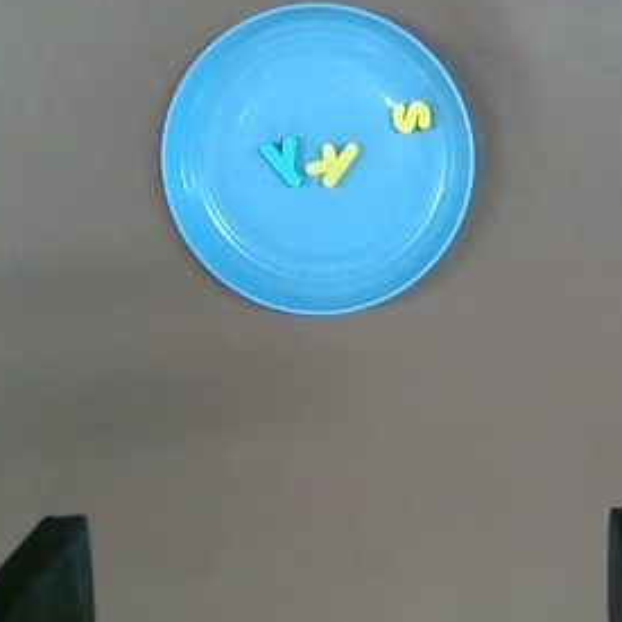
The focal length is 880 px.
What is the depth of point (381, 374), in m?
0.59
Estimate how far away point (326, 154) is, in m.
0.57
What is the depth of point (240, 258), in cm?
57.3
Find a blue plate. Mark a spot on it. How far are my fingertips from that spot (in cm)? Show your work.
Where the fingertips would meet: at (354, 529), depth ≈ 16.4 cm
Blue plate: at (308, 73), depth ≈ 56.6 cm
Ahead = object depth - fingertip depth = 56.6 - 16.4 = 40.2 cm
Right of the fingertips ≈ -5.5 cm
Down from the fingertips ≈ -14.2 cm
Total distance = √(ahead² + right² + down²) = √(40.2² + (-5.5)² + (-14.2)²) = 43.0 cm
